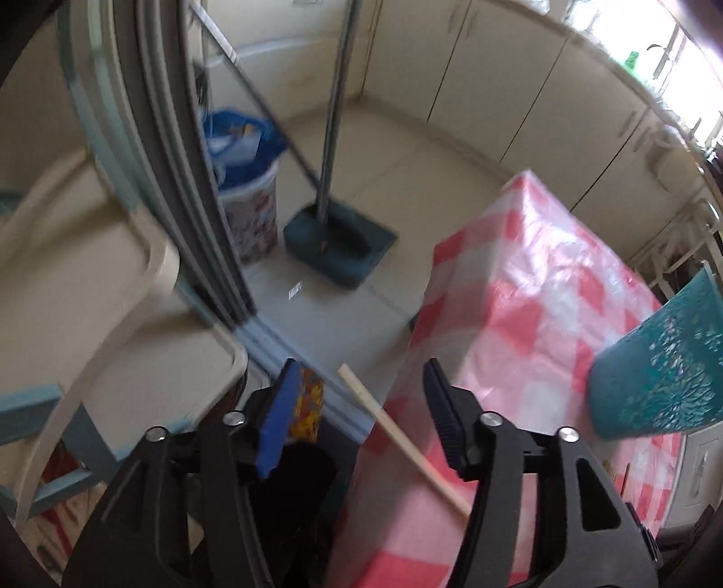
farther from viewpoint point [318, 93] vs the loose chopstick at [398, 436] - point [318, 93]
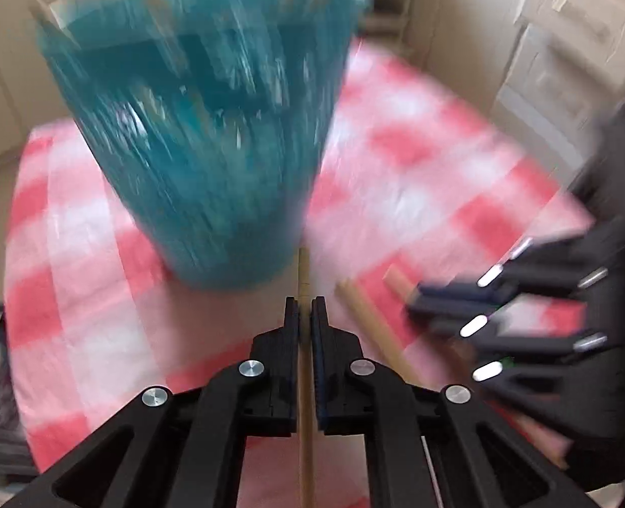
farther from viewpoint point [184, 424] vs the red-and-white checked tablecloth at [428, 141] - the red-and-white checked tablecloth at [428, 141]
